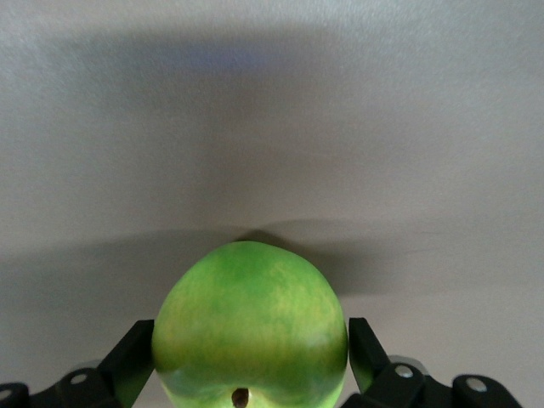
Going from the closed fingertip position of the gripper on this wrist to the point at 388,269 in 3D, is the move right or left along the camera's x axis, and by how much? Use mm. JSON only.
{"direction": "right", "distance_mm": 70}

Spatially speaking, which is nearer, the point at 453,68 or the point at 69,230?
the point at 453,68

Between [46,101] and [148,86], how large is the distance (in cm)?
4.4

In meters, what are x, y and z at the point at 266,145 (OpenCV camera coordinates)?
(-0.003, -0.026, 0.142)

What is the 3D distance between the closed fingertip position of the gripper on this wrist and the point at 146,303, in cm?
6.3

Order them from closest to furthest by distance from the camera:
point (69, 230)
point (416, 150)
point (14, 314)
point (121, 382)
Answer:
point (121, 382) < point (416, 150) < point (69, 230) < point (14, 314)

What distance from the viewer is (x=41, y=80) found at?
0.132m

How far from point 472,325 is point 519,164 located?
0.097m

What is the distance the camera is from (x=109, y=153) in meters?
0.145

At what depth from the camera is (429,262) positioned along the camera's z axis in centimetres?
16.7

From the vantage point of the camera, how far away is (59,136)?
142mm

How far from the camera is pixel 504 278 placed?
171 mm

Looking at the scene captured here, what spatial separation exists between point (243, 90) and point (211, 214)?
5.9cm

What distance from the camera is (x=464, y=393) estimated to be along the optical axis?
0.092 metres

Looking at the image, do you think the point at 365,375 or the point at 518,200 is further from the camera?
the point at 518,200

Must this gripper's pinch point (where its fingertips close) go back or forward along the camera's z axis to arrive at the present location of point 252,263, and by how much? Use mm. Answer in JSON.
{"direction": "back", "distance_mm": 36}

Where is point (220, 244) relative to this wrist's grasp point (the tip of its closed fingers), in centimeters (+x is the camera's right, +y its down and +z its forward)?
(-1.6, -4.0, 0.1)

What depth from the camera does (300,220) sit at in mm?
158

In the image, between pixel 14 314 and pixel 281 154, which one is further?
pixel 14 314

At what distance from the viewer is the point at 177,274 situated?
17.4 centimetres

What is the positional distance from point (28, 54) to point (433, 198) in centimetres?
18.0

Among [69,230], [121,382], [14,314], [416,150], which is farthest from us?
[14,314]

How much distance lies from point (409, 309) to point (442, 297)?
19mm

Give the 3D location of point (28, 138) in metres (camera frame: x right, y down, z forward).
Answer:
(-0.108, -0.029, 0.143)

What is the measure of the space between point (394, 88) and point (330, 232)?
0.230 ft

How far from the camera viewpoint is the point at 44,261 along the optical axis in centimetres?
17.2

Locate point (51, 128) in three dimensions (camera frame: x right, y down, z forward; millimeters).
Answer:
(-96, -33, 140)
